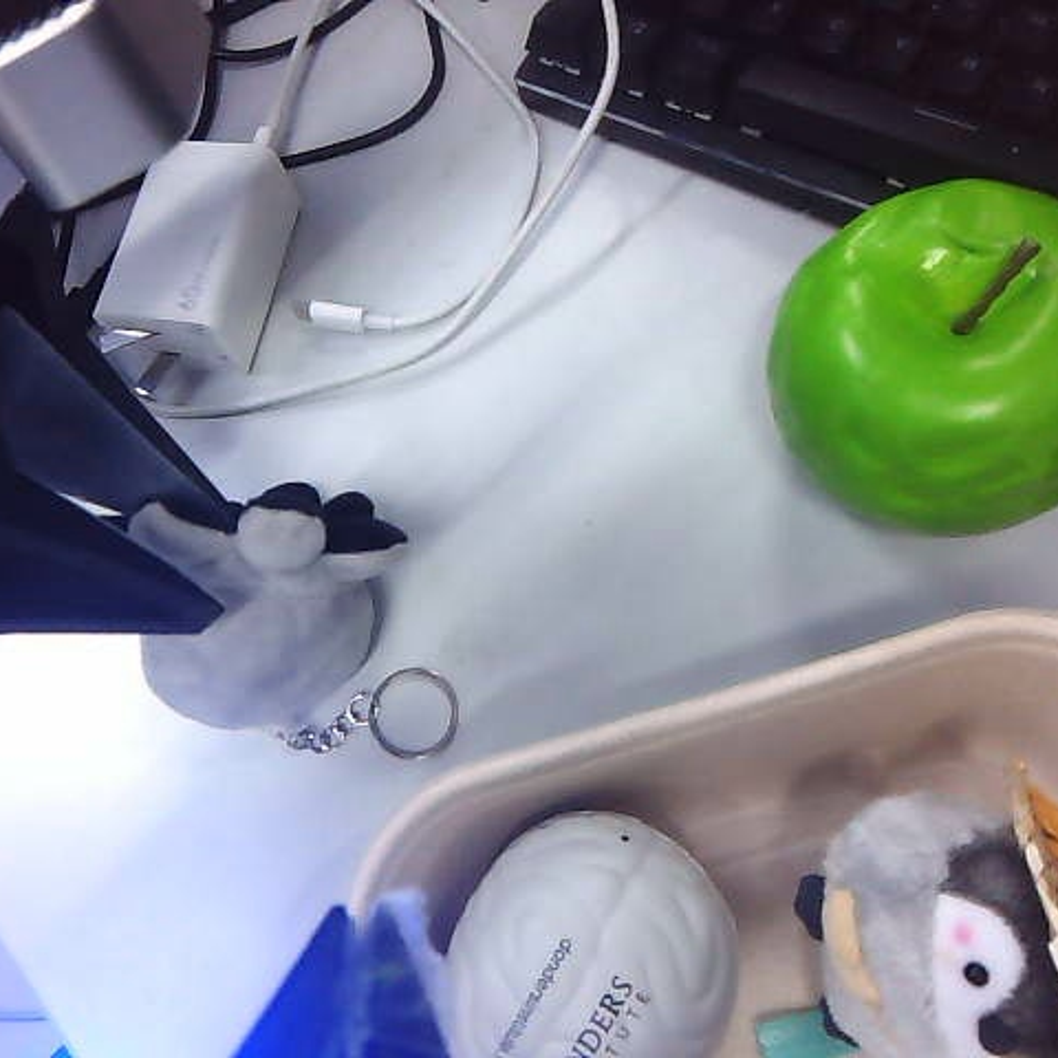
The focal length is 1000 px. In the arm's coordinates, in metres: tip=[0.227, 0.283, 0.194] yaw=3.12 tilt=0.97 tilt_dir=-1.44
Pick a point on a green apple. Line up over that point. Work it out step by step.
Green apple: at (955, 373)
Spot straight below the gripper: (541, 942)
Gap right in the picture: about 0.091 m
Gap up in the picture: about 0.111 m
Picture right, in the arm's axes = (cos(yaw), sin(yaw)) = (cos(3.12), sin(3.12)) = (-1.000, 0.022)
Picture up, in the arm's axes = (-sin(yaw), cos(yaw)) = (-0.022, -1.000)
Move = gap right * picture right + gap up * picture up = 0.091 * (-1.000, 0.022) + 0.111 * (-0.022, -1.000) = (-0.093, -0.109) m
Target = tip + move = (0.227, 0.283) + (-0.093, -0.109) = (0.134, 0.174) m
Length of the move = sqrt((-0.093)^2 + (-0.109)^2) = 0.143 m
Lined up already (within 0.02 m)? 0.143 >= 0.02, so no
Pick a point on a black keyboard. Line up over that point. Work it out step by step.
Black keyboard: at (818, 104)
Spot straight below the gripper: (541, 942)
Gap right in the picture: about 0.078 m
Gap up in the picture: about 0.215 m
Picture right, in the arm's axes = (cos(yaw), sin(yaw)) = (cos(3.12), sin(3.12)) = (-1.000, 0.022)
Picture up, in the arm's axes = (-sin(yaw), cos(yaw)) = (-0.022, -1.000)
Move = gap right * picture right + gap up * picture up = 0.078 * (-1.000, 0.022) + 0.215 * (-0.022, -1.000) = (-0.083, -0.213) m
Target = tip + move = (0.227, 0.283) + (-0.083, -0.213) = (0.144, 0.070) m
Length of the move = sqrt((-0.083)^2 + (-0.213)^2) = 0.229 m
Lined up already (within 0.02 m)? 0.229 >= 0.02, so no
